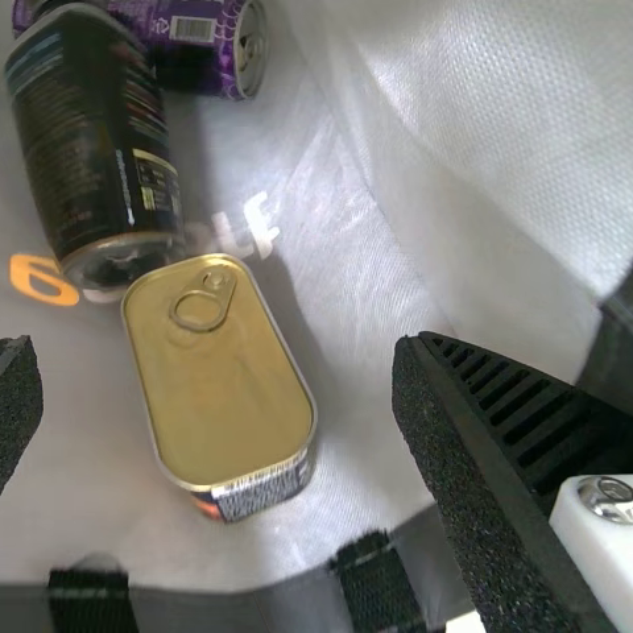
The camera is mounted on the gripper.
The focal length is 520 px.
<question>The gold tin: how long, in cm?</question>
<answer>Roughly 10.7 cm</answer>
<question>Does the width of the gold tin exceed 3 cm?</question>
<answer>Yep</answer>
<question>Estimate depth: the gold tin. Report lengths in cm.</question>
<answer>Roughly 19.7 cm</answer>
